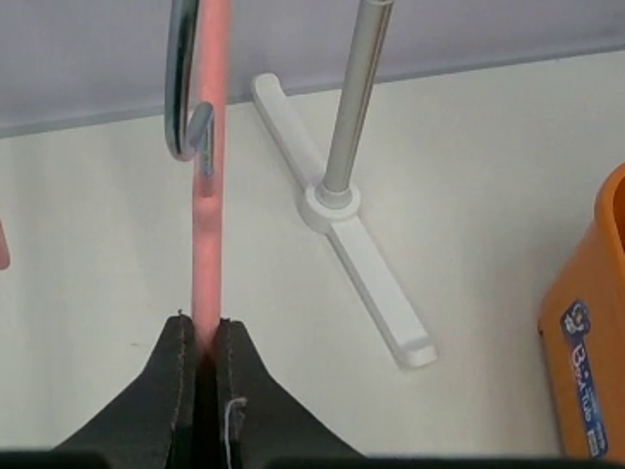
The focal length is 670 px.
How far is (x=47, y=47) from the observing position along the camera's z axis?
0.646m

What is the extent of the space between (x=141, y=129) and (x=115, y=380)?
0.296 meters

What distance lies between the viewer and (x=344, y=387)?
0.576 meters

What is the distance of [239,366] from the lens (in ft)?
0.359

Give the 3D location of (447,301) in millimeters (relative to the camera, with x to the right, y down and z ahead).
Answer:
(124, 63, 646)

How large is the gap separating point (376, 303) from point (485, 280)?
122 millimetres

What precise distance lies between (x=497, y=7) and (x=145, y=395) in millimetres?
811

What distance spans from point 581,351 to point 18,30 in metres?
0.573

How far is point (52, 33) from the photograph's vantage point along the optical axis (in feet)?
2.094

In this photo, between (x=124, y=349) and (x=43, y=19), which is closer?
(x=124, y=349)

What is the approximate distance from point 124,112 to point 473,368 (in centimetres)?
45.0

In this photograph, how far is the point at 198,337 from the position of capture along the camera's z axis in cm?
12.6

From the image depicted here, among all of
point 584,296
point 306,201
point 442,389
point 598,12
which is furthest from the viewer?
point 598,12

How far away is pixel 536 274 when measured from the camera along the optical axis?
2.234ft

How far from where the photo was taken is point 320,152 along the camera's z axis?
737mm

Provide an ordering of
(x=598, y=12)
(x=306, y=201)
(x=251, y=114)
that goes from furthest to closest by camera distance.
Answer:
(x=598, y=12) > (x=251, y=114) > (x=306, y=201)

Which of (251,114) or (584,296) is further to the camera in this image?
(251,114)

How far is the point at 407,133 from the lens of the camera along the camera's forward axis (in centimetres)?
77.3

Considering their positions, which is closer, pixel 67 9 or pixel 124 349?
pixel 124 349

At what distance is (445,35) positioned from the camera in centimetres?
82.3

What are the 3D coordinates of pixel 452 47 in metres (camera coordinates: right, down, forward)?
(0.166, -0.226, 0.843)

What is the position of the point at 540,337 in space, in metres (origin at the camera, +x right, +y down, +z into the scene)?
(0.204, 0.094, 0.637)

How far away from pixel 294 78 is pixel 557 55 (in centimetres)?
35.5
